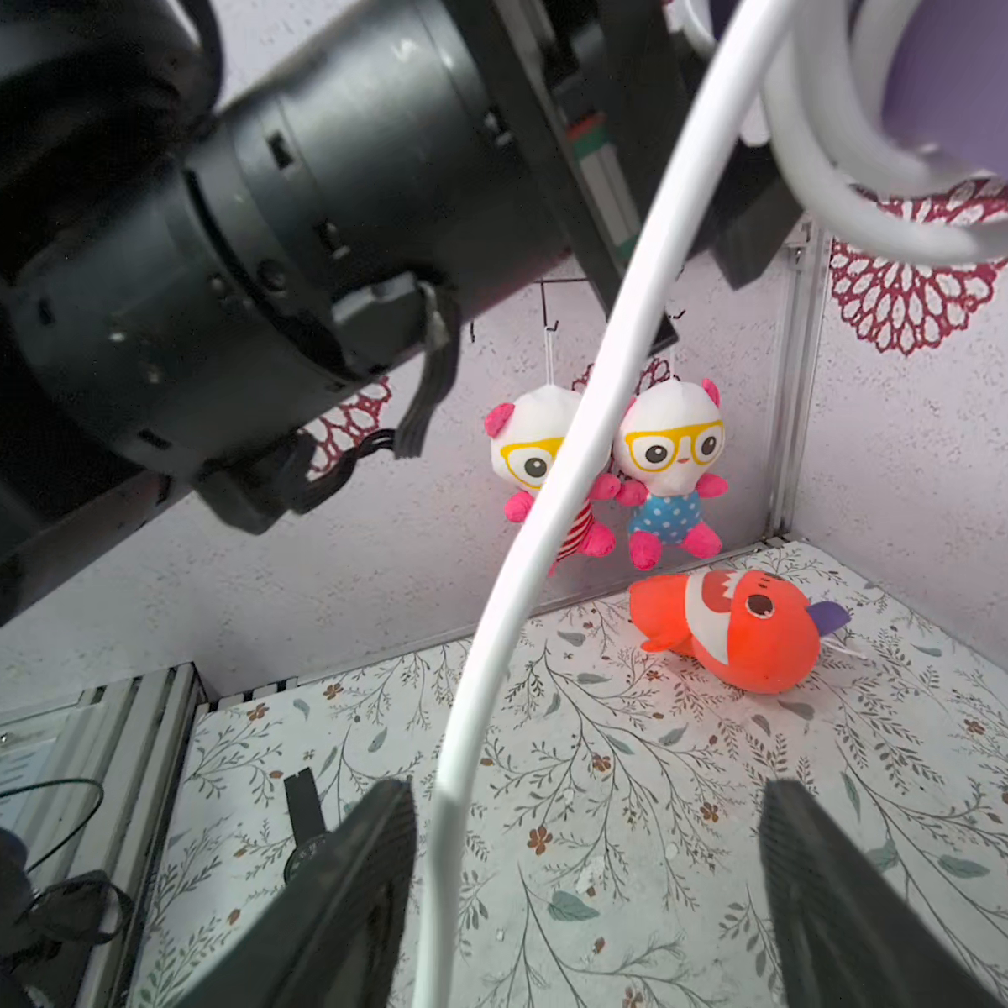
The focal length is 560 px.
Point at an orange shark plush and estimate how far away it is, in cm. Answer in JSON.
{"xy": [742, 621], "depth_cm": 47.5}
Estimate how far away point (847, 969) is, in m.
0.068
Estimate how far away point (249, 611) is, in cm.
58.3
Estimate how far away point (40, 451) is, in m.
0.119
